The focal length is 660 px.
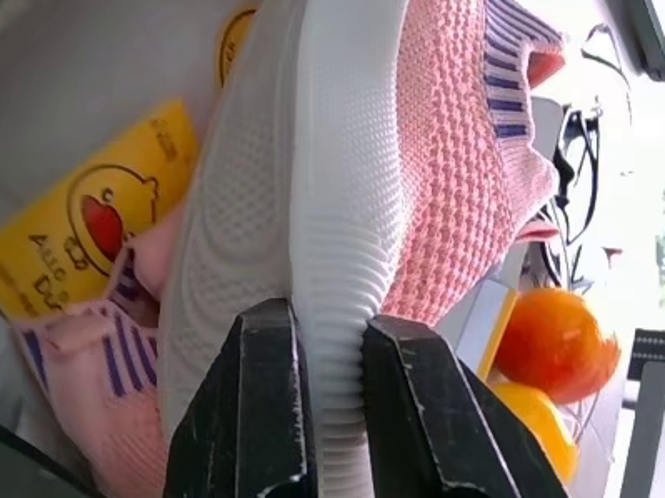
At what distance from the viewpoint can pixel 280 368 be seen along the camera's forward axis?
0.08 metres

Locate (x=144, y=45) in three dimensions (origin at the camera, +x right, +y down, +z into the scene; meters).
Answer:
(-0.056, -0.061, 0.198)

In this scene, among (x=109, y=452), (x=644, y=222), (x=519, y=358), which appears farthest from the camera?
(x=644, y=222)

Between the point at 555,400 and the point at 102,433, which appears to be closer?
the point at 102,433

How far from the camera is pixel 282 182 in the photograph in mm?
110

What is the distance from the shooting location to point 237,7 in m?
0.22

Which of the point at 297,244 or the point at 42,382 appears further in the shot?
the point at 42,382

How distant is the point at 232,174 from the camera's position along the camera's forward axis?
12.3cm

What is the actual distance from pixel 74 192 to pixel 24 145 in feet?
0.06

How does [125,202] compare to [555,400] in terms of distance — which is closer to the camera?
[125,202]

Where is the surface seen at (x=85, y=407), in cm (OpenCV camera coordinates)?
(-5.8, 3.7, 14.9)

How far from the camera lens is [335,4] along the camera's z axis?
0.405 ft

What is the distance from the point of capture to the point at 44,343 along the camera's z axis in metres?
0.15

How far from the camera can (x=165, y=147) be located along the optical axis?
0.19m

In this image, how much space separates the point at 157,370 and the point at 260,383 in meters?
0.08

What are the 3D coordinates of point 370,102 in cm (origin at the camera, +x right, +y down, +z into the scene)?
(0.7, -2.6, 11.9)

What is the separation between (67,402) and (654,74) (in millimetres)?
665

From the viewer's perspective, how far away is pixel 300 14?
12.1 cm

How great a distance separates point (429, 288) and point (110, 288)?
84 mm

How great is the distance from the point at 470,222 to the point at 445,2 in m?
0.05

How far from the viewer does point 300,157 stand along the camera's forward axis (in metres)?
0.11

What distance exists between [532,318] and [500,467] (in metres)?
0.34

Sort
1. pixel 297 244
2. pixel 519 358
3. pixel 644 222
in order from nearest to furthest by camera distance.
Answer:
pixel 297 244 < pixel 519 358 < pixel 644 222
